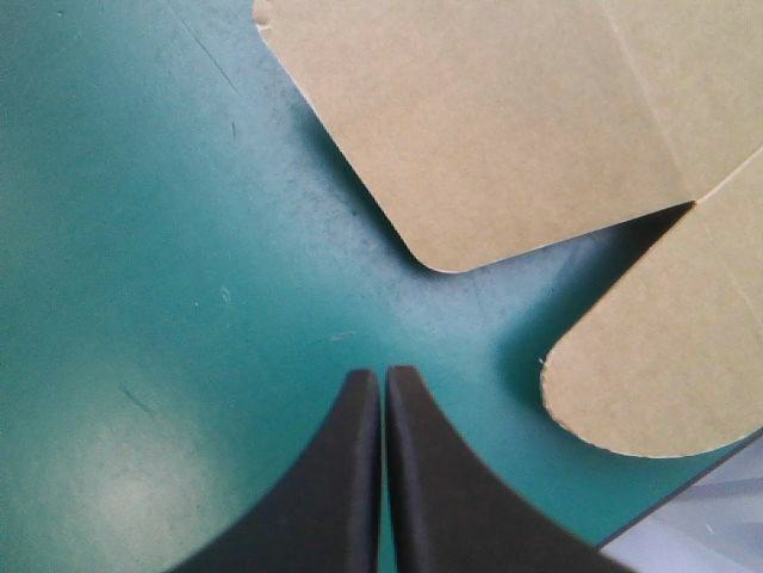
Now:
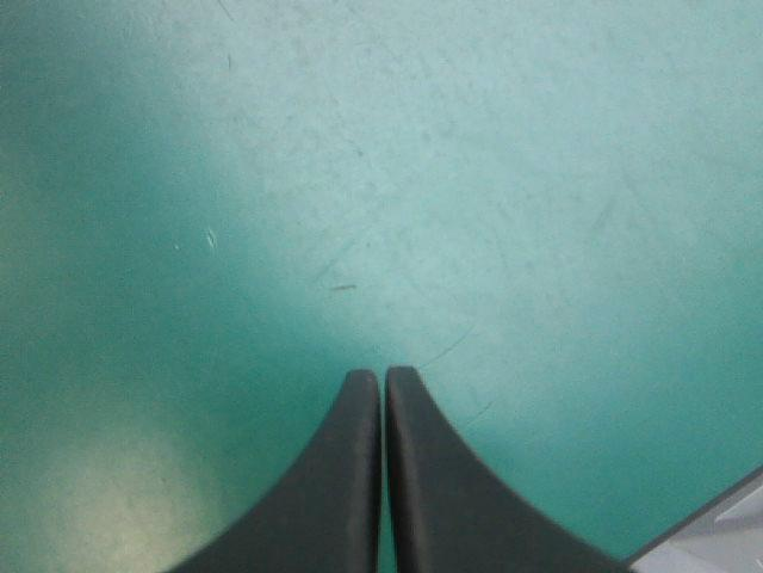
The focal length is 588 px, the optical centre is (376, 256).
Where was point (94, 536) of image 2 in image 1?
[137, 550]
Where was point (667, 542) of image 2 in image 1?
[613, 543]
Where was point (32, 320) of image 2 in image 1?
[71, 370]
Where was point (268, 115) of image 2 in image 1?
[271, 179]
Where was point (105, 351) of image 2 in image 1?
[136, 395]
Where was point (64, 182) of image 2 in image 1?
[91, 245]
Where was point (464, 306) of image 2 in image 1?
[446, 349]
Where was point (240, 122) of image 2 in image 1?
[246, 187]
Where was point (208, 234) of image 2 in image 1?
[221, 290]
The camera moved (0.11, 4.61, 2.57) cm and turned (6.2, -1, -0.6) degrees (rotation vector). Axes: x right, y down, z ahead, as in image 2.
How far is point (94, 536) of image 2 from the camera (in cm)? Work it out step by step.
Same point in image 1: (137, 550)
Lens distortion: small
Corrected for the turn = (137, 550) rotated by (-6.2, 1, 0.6) degrees = (131, 629)
Parallax in y = 629 − 536 = 93 px
Pixels from centre = 629 − 256 = 373 px
Depth = (focal length × move down − pixels from centre × move ahead) ÷ parallax = (588 × 4.61 − 373 × 2.57) ÷ 93 = (2710.68 − 958.61) ÷ 93 = 1752.07 ÷ 93 = 18.8 cm
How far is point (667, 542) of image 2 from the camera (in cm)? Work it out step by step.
Same point in image 1: (613, 543)
Lens distortion: small
Corrected for the turn = (613, 543) rotated by (-6.2, 1, 0.6) degrees = (637, 632)
Parallax in y = 632 − 542 = 90 px
Pixels from centre = 632 − 256 = 376 px
Depth = (focal length × move down − pixels from centre × move ahead) ÷ parallax = (588 × 4.61 − 376 × 2.57) ÷ 90 = (2710.68 − 966.32) ÷ 90 = 1744.36 ÷ 90 = 19.4 cm
